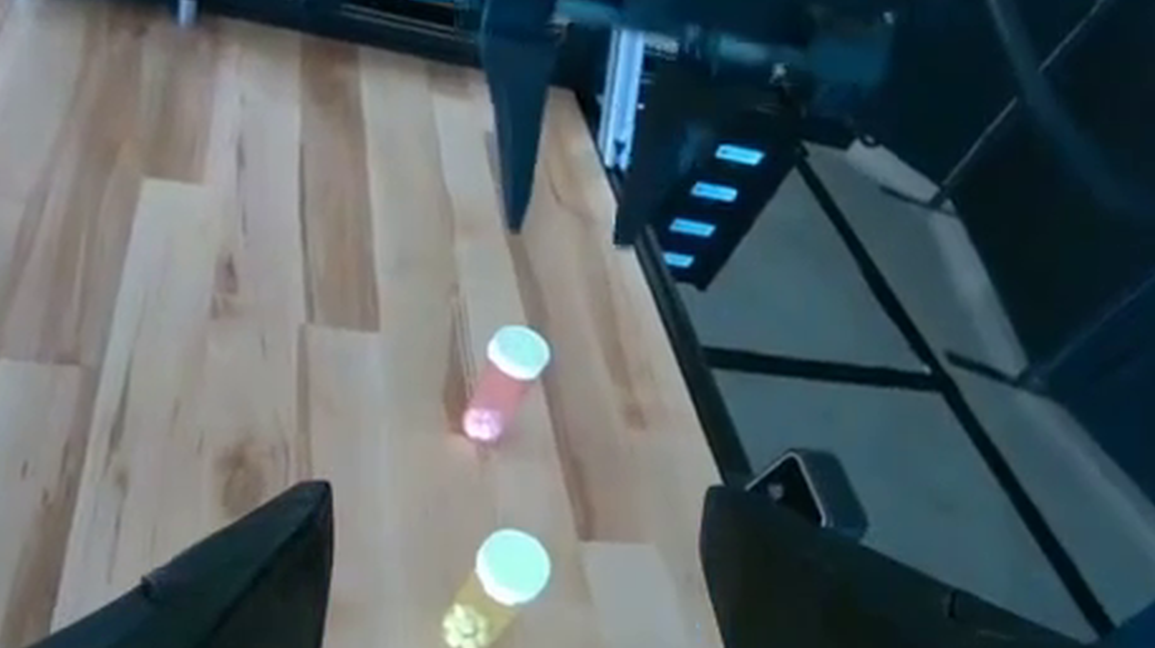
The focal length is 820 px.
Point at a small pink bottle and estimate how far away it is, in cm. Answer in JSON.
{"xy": [518, 349], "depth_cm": 37.1}
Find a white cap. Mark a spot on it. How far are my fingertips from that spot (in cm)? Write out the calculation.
Where the fingertips would meet: at (535, 526), depth ≈ 11.0 cm
White cap: at (513, 555), depth ≈ 29.9 cm
Forward = object depth − fingertip depth = 29.9 − 11.0 = 18.9 cm
Right of the fingertips ≈ 0.9 cm
Down from the fingertips ≈ 4.4 cm
Total distance = √(forward² + right² + down²) = √(18.9² + 0.9² + 4.4²) = 19.4 cm
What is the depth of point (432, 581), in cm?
35.2
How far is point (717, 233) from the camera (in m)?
0.805
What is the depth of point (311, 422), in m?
0.388
